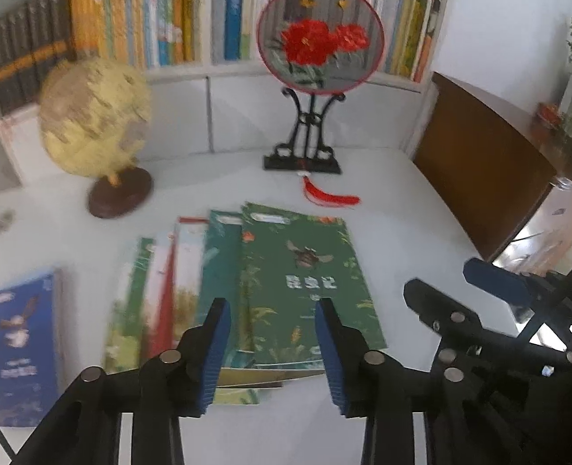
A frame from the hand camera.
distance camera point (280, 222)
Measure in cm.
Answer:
39.4 cm
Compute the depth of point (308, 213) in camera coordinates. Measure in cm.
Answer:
45.6 cm
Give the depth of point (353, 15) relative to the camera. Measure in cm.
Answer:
31.4 cm
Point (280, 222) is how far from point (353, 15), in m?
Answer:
0.350 m
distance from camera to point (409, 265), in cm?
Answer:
40.7 cm
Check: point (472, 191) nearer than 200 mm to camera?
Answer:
No
